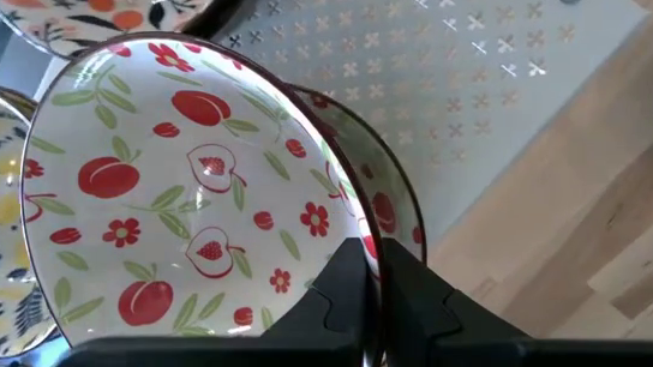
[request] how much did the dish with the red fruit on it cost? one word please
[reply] unknown
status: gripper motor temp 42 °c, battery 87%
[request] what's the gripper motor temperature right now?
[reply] the gripper motor is at 42 °c.
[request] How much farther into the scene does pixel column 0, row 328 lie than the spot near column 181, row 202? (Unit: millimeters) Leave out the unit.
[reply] 31
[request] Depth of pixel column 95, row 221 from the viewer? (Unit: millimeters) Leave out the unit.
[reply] 142
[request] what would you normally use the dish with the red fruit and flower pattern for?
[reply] it's normally used for holding or serving food.
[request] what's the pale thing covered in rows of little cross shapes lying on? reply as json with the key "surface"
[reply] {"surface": "wooden floor or tabletop"}
